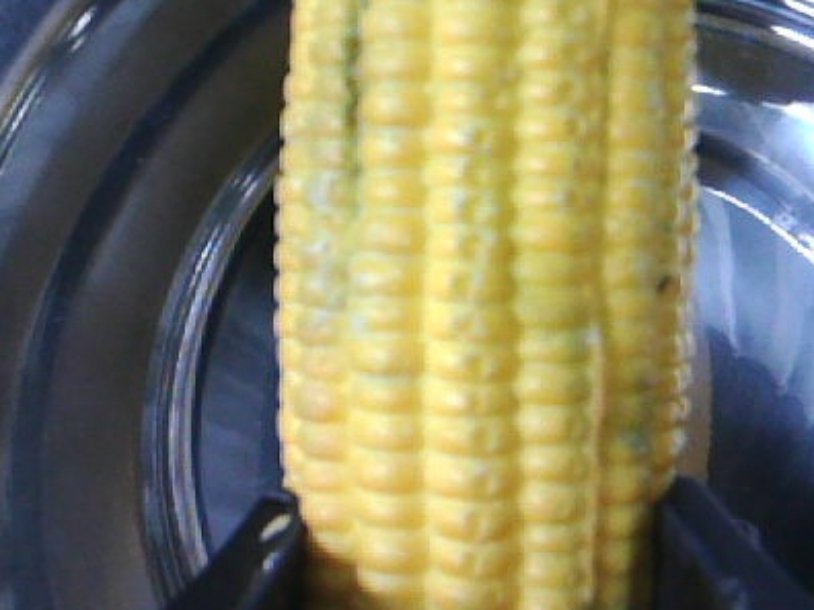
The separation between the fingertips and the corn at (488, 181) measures 4.8 centimeters.
